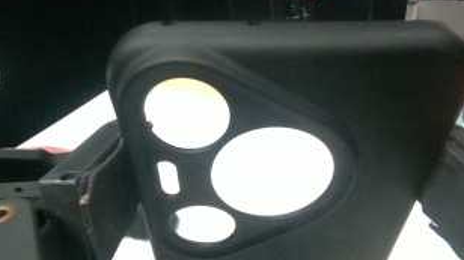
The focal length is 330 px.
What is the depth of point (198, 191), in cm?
8.3
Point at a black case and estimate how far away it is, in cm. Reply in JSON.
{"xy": [365, 83], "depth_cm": 6.8}
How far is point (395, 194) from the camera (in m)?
0.082
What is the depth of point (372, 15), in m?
1.656
